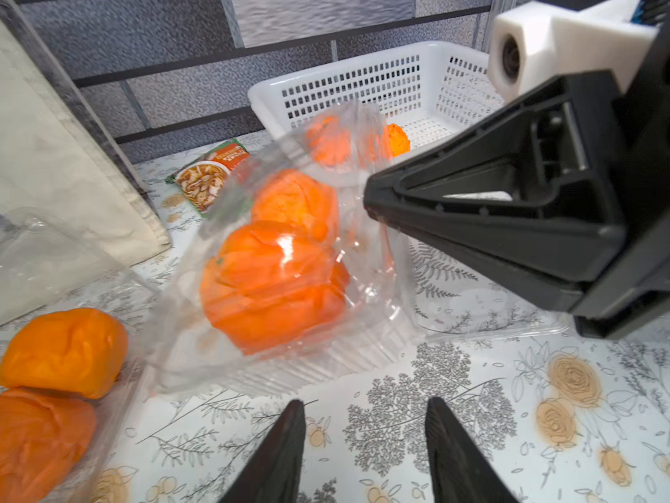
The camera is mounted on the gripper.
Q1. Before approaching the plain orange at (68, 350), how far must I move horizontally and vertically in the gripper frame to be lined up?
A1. Left: 202 millimeters, down: 58 millimeters.

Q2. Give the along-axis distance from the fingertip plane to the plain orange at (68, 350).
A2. 82 millimeters.

